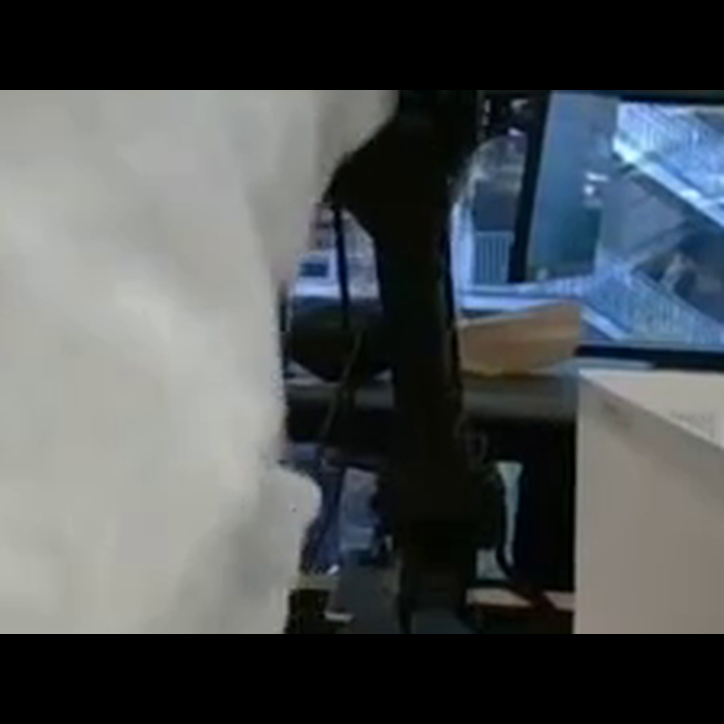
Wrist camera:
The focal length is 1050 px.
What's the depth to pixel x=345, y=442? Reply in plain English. 118 cm from the camera.
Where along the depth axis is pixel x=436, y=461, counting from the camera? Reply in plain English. Pixel x=436, y=461 sits about 72 cm away.
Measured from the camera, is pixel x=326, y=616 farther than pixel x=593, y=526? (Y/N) Y
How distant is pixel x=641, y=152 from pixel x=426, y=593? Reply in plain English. roughly 275 cm
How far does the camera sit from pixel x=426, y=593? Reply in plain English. The camera is 77 cm from pixel x=426, y=593.
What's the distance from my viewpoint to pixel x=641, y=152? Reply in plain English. Approximately 328 cm.
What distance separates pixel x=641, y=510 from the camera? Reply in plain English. 48 cm, roughly.
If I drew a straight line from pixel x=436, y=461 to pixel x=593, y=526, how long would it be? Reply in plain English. It's about 17 cm.
